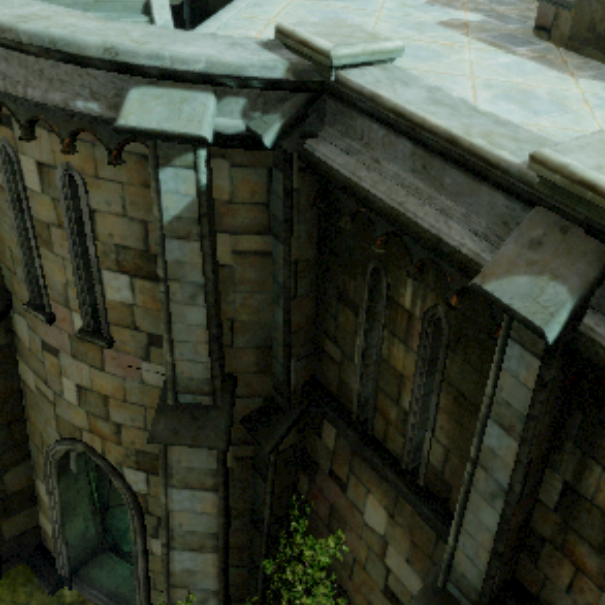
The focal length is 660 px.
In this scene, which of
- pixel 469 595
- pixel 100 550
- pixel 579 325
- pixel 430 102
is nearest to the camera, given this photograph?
pixel 579 325

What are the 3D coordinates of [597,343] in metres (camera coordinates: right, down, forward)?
(2.16, 0.31, 4.57)

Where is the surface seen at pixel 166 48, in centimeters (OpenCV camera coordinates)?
(-127, -248, 656)

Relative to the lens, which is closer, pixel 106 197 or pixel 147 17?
pixel 106 197

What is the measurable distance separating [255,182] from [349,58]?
1999mm

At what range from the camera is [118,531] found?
48.2 ft

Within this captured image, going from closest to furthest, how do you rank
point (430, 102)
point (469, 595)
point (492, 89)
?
point (430, 102) < point (492, 89) < point (469, 595)

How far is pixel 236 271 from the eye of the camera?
27.6ft

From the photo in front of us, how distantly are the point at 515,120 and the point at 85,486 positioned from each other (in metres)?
10.1

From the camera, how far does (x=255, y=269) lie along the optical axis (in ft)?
27.5

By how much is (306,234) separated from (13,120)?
3.60 metres

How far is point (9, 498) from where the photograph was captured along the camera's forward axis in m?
13.2

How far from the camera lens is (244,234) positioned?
8.08 meters

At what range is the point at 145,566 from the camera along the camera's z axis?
11948 millimetres

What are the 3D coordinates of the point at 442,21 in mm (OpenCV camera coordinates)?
(1968, -3968, 8764)

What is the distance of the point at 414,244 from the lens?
645 cm

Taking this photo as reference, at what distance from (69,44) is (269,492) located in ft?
21.1

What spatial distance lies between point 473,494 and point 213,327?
3791 mm

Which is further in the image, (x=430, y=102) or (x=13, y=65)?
(x=13, y=65)

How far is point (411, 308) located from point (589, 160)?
2978mm

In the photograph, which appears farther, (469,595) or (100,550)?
(100,550)

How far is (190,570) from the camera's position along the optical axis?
1077 centimetres

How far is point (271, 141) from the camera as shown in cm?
676
